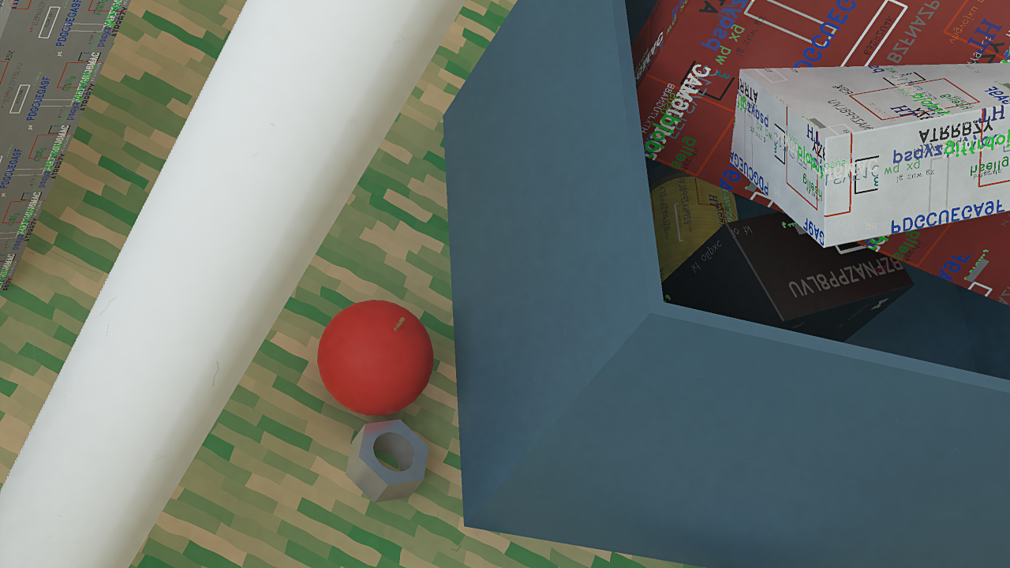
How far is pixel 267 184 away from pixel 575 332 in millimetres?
429

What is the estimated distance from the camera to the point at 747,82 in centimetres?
105.2

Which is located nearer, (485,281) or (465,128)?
(485,281)

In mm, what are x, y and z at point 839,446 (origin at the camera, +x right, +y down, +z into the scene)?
(178, 86, 1042)

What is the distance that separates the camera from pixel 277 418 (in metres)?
1.077

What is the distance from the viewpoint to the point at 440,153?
1.245 meters

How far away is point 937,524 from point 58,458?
0.595 meters

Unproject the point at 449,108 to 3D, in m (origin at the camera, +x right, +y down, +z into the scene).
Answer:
(-0.036, -0.112, 1.256)

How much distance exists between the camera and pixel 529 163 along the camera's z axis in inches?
43.71

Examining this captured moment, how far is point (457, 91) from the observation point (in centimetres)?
128.4

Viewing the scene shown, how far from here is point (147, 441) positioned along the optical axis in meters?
0.673

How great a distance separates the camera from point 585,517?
3.574ft

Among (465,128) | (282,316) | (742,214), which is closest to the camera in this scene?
(282,316)

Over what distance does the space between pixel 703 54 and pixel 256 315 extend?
476 millimetres

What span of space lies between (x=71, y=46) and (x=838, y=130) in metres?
0.374

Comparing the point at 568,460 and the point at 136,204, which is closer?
the point at 568,460

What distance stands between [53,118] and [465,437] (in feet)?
1.025

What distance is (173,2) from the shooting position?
1.220m

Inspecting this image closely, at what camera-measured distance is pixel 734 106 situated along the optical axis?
107.5 cm

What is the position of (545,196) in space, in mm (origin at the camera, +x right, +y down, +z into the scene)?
(22, -48, 1079)

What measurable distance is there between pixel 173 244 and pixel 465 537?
498 mm

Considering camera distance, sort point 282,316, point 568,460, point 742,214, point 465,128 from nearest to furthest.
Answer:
point 568,460
point 282,316
point 465,128
point 742,214

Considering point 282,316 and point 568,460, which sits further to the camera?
point 282,316
